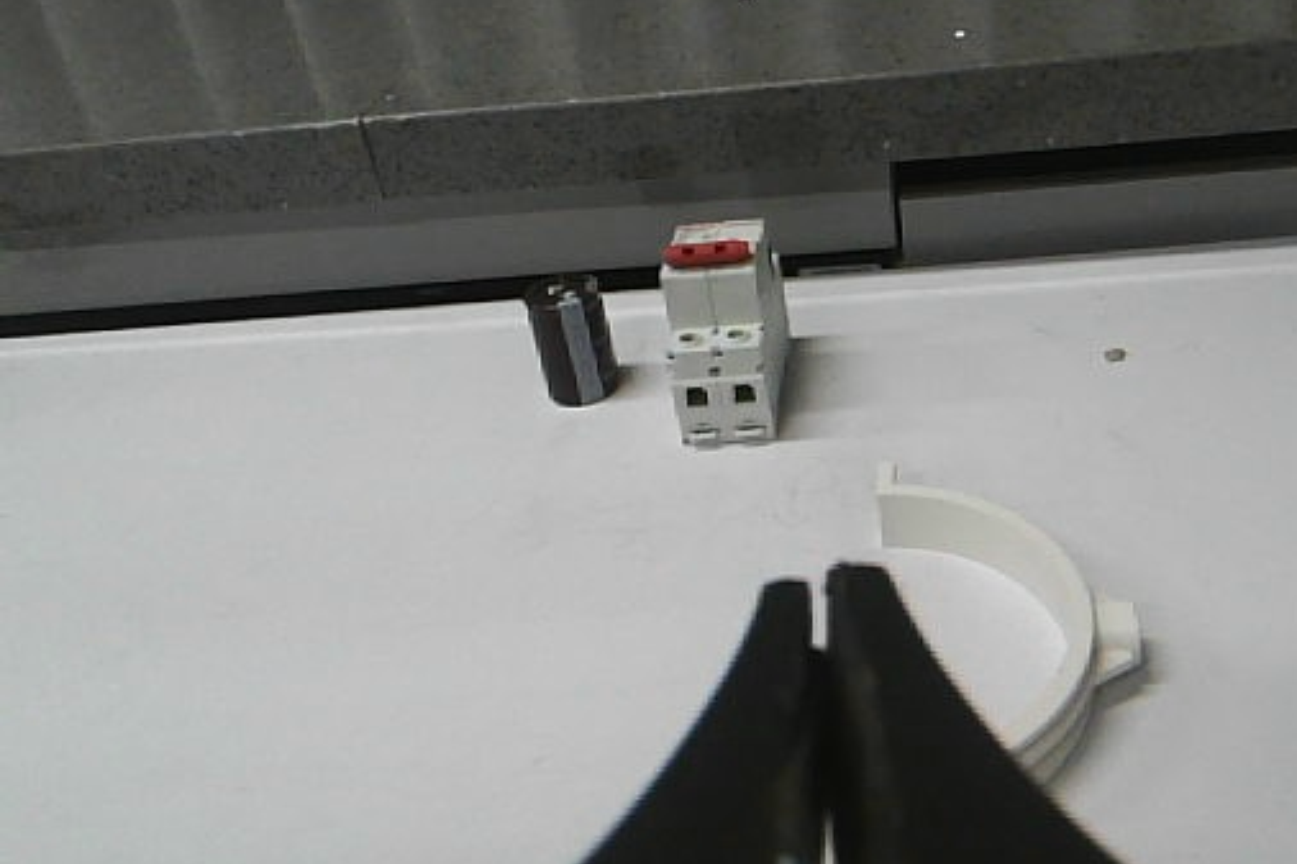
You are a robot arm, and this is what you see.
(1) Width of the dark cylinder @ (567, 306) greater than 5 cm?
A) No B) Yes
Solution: A) No
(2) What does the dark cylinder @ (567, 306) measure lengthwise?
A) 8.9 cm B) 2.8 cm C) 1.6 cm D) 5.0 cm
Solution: D) 5.0 cm
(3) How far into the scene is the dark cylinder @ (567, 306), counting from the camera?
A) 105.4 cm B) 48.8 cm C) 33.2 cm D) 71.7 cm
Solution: B) 48.8 cm
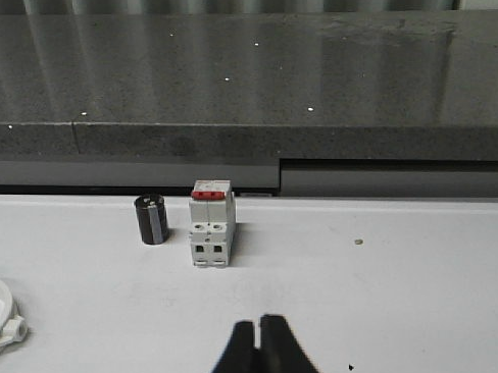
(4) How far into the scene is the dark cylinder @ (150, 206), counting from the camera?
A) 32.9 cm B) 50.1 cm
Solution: B) 50.1 cm
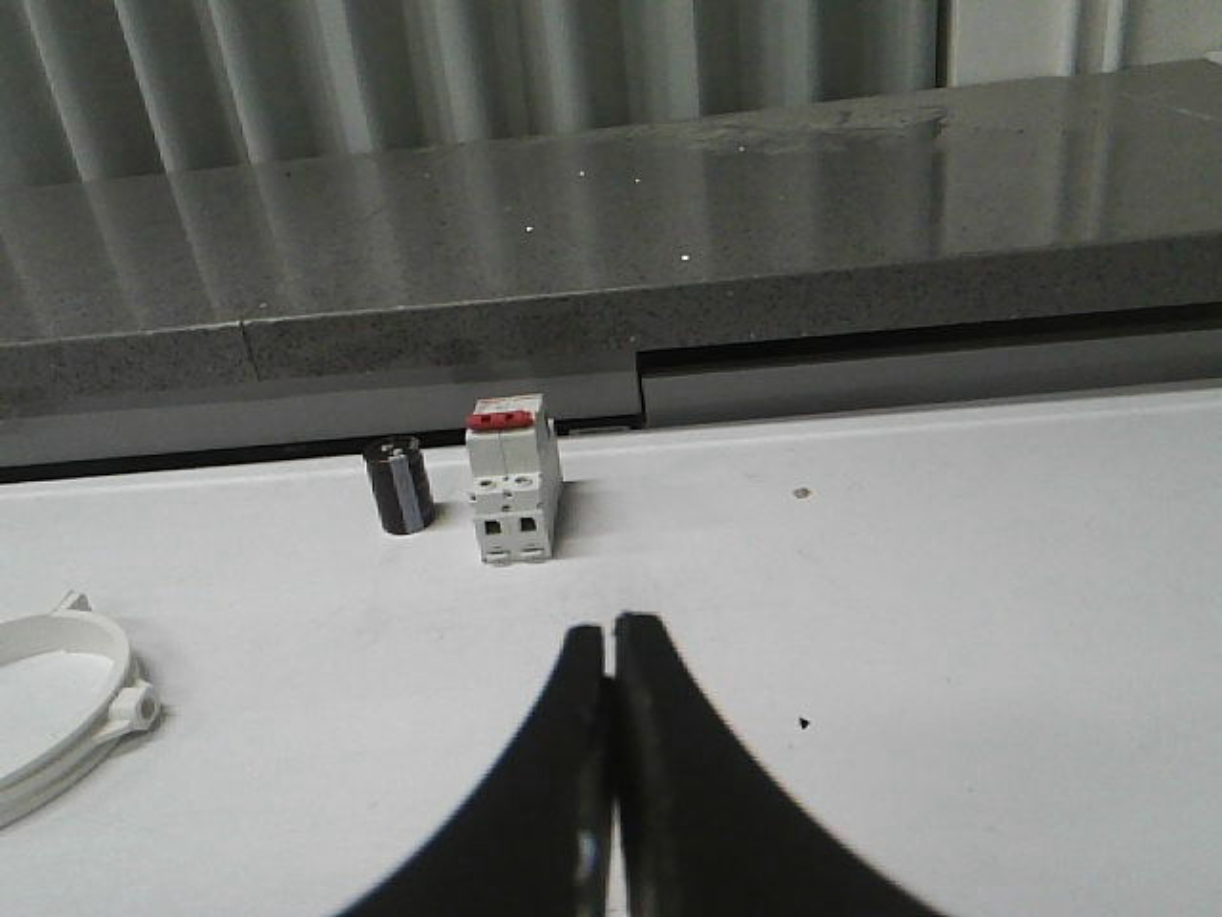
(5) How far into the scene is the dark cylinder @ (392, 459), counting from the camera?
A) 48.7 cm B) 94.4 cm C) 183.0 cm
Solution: A) 48.7 cm
